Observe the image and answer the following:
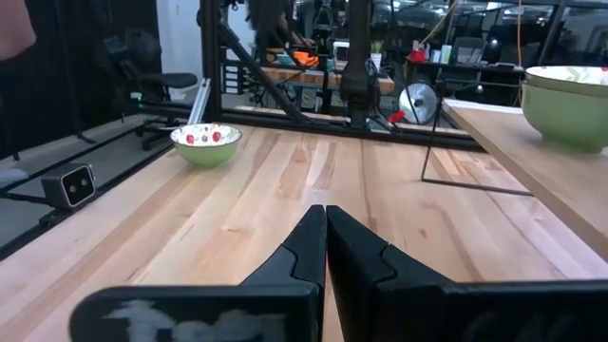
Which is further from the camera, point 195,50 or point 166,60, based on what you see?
point 195,50

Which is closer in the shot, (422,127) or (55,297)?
(55,297)

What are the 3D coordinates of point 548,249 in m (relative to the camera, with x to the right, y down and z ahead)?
(0.320, 0.101, 0.398)

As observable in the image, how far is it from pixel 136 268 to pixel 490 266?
0.394m

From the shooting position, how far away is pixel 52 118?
2.417m

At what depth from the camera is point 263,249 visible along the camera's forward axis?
14.12 inches

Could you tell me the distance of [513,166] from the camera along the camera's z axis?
26.5cm

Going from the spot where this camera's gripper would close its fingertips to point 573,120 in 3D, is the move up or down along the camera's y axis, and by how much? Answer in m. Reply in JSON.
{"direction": "up", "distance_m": 0.063}

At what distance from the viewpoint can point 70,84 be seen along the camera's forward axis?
250.2cm

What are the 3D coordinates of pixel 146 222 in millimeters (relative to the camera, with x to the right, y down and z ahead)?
(-196, 64, 385)

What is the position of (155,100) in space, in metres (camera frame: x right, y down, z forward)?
(-0.397, -0.192, 0.826)

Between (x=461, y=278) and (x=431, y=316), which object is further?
(x=461, y=278)

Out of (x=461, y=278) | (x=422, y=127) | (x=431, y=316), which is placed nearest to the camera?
(x=431, y=316)

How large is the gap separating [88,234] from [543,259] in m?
0.548

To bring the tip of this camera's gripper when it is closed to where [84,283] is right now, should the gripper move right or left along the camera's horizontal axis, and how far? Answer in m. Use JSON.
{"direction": "left", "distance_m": 0.219}

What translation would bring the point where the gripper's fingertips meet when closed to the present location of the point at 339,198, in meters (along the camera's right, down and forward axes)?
(0.046, 0.023, 0.371)

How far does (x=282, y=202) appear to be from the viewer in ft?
1.491

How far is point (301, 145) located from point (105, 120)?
2936 millimetres

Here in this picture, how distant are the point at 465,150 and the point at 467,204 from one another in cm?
28.7

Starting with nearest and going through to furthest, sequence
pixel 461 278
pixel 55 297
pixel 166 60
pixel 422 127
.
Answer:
pixel 55 297 → pixel 461 278 → pixel 422 127 → pixel 166 60

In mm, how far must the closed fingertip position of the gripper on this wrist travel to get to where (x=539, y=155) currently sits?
273

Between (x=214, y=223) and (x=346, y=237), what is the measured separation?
13.49 inches

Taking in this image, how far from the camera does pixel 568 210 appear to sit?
0.637ft

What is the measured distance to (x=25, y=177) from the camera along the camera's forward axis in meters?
2.005

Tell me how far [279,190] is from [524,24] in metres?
3.888

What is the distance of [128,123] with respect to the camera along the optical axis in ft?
10.131

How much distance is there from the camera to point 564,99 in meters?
0.261
